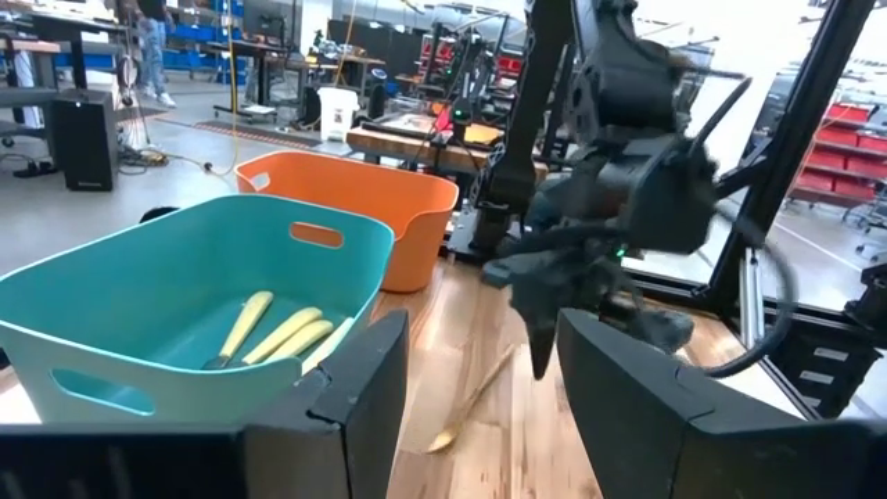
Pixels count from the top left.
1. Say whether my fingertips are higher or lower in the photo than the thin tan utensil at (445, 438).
In the photo, the fingertips appear higher than the thin tan utensil at (445, 438).
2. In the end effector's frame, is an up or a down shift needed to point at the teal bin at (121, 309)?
In the gripper's frame, pointing straight at the teal bin at (121, 309) requires the gripper to move down.
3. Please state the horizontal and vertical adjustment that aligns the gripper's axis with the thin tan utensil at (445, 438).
The gripper should go 12 millimeters left and 214 millimeters down.
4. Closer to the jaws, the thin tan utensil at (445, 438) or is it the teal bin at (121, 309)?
The closer one is the thin tan utensil.
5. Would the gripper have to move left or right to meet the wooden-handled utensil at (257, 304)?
Left, judging by the image.
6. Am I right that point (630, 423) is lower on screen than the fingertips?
Yes.
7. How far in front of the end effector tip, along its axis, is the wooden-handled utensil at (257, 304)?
Roughly 327 millimeters.
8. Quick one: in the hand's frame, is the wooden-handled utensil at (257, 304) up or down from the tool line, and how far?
It's 156 millimeters down in the gripper's frame.
